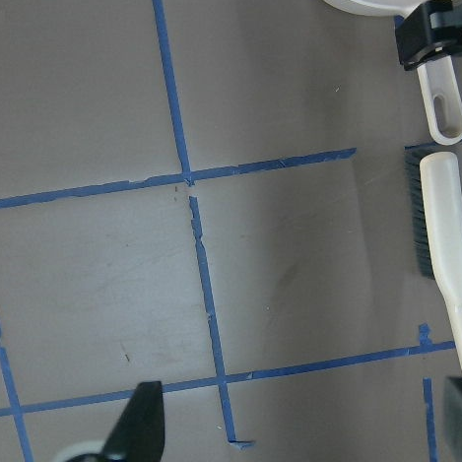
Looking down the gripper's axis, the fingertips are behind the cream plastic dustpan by 0.290 m.
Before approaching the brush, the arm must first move 0.151 m right and 0.079 m up.
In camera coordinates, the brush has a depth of 0.454 m.
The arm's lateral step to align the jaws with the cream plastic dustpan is 0.148 m right.
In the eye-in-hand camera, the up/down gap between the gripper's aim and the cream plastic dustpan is 0.162 m up.
